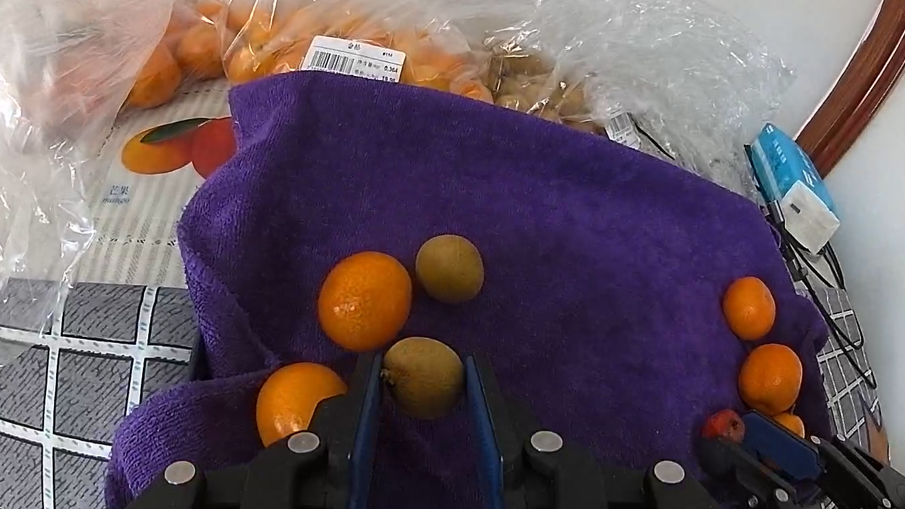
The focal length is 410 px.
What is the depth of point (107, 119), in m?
0.126
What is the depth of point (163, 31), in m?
0.160
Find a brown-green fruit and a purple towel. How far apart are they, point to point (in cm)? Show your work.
Brown-green fruit: pixel (423, 387), depth: about 11.0 cm
Purple towel: pixel (530, 231), depth: about 19.9 cm
Difference in the image plane: about 7.3 cm
Depth difference = 19.9 - 11.0 = 8.9 cm
Straight-line distance = sqrt(difference in the image plane^2 + depth difference^2) = sqrt(7.3^2 + 8.9^2) = 11.5 cm
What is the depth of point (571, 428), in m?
0.147
